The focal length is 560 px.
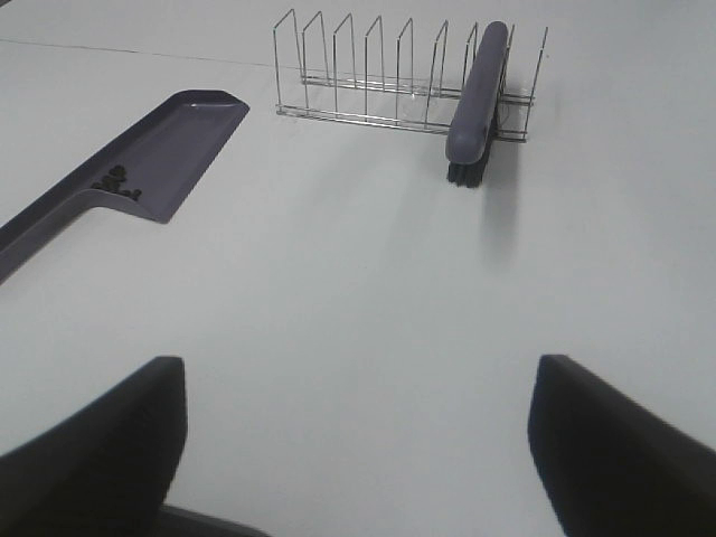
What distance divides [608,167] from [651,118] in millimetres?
120

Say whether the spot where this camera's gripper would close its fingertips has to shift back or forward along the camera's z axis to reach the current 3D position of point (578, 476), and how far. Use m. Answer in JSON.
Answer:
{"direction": "back", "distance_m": 0.020}

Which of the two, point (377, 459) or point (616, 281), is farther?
point (616, 281)

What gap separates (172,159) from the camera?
0.637 m

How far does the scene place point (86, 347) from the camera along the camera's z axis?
0.455 metres

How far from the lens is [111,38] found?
880mm

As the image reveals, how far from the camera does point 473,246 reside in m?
0.522

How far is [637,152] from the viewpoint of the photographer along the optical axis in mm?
615

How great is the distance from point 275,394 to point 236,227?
197 mm

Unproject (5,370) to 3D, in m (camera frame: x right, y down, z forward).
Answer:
(-0.276, 0.095, 0.441)

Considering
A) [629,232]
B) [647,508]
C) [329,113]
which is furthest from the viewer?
[329,113]

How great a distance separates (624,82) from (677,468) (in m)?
0.756

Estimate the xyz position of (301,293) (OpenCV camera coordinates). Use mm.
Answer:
(-50, 39, 488)

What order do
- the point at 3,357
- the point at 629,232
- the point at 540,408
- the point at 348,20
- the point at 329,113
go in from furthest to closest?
the point at 348,20
the point at 329,113
the point at 629,232
the point at 3,357
the point at 540,408

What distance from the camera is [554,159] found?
2.011ft

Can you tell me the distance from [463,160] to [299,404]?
0.221m

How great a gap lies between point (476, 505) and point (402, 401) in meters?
0.085

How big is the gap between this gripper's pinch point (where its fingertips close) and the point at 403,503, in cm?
27.3

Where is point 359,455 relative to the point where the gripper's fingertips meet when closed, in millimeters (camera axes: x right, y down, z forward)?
(1, 109, 262)

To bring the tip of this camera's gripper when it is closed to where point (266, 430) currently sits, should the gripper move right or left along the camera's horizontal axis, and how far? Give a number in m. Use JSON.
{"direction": "left", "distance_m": 0.065}

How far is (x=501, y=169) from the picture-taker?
605mm

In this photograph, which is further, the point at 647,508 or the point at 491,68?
the point at 491,68

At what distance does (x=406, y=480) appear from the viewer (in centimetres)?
36.9

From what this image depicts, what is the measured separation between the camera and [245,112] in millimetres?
708

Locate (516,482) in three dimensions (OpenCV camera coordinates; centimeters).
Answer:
(10.2, 15.1, 36.5)

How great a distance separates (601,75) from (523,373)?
0.491 metres

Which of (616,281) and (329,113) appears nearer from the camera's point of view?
(616,281)
